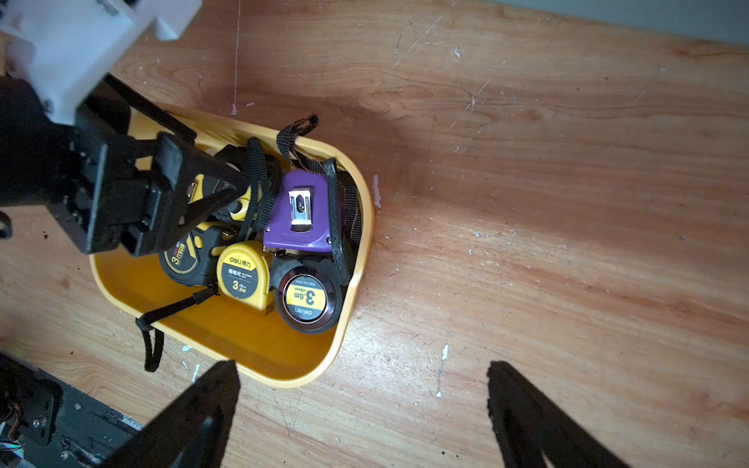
nearer to end effector the purple case at (300, 211) vs the squarish yellow case at (243, 275) ... the purple case
measured fingertip distance to the black-and-yellow case at (182, 255) ... 21.8 cm
gripper nearer the storage box at (243, 336) vs the round black case at (306, 298) ... the round black case
